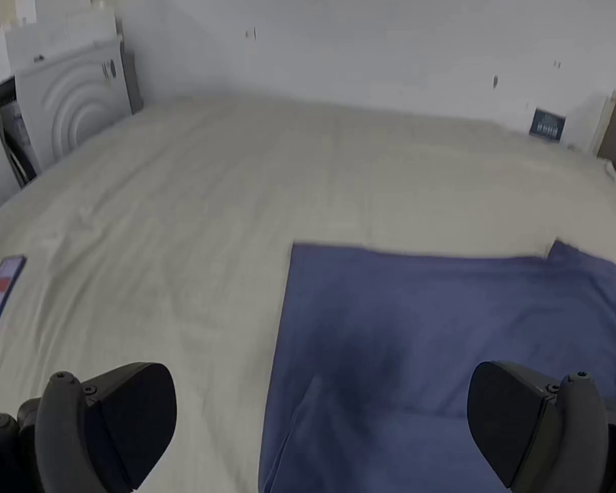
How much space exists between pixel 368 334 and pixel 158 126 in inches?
34.47

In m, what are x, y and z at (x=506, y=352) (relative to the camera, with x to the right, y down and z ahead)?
(0.243, 0.137, 0.285)

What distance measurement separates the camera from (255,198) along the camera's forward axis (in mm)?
498

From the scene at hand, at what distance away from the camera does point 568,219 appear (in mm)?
463

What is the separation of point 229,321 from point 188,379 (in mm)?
85

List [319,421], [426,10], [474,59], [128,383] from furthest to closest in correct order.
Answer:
[474,59] > [426,10] > [319,421] > [128,383]

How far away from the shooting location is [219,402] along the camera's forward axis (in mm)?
258

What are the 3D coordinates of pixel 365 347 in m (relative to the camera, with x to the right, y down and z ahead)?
(0.063, 0.114, 0.306)

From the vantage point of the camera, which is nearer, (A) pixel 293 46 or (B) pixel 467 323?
(B) pixel 467 323

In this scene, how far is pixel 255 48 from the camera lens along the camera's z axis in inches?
37.50

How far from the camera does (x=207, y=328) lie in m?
0.320

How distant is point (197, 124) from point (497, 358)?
92.5 cm

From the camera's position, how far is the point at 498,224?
455mm

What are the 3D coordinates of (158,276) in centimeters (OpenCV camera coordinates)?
(-20.9, 4.5, 37.0)

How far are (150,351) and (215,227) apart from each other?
219 mm

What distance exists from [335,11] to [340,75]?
25.3 centimetres

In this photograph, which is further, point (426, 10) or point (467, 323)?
point (426, 10)

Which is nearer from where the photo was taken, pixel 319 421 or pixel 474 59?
pixel 319 421

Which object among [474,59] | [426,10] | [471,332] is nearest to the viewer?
[471,332]

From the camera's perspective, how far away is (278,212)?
1.540 feet

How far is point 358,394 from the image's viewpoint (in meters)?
0.268

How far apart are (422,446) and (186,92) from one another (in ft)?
4.703

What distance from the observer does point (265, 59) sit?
97.8cm
